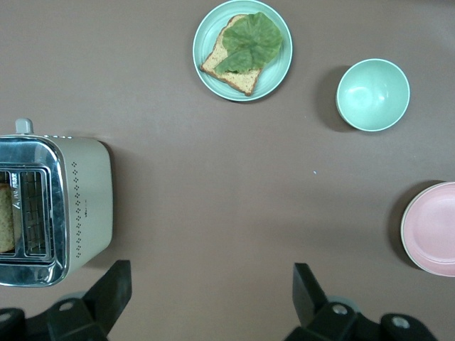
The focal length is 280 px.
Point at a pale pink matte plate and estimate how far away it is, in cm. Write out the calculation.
Pixel: (429, 218)
Opposite edges: (427, 188), (427, 271)
Span in pixels = 271 − 188 = 83 px
Physical span ≈ 17.5 cm
Distance from the camera = focal length × physical span ÷ span in pixels = 280 × 17.5 ÷ 83 = 59.0 cm
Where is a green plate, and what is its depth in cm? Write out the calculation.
Pixel: (215, 20)
Opposite edges: (193, 50), (291, 50)
Span in pixels = 291 − 193 = 98 px
Physical span ≈ 19.9 cm
Distance from the camera = focal length × physical span ÷ span in pixels = 280 × 19.9 ÷ 98 = 56.9 cm
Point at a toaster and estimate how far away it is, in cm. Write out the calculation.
Pixel: (55, 177)
Opposite edges: (56, 136), (56, 283)
Span in pixels = 283 − 136 = 147 px
Physical span ≈ 24.6 cm
Distance from the camera = focal length × physical span ÷ span in pixels = 280 × 24.6 ÷ 147 = 46.9 cm
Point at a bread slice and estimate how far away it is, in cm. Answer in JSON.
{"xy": [242, 82], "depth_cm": 55.4}
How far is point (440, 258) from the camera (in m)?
0.57
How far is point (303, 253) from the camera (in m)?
0.60
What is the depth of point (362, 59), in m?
0.56
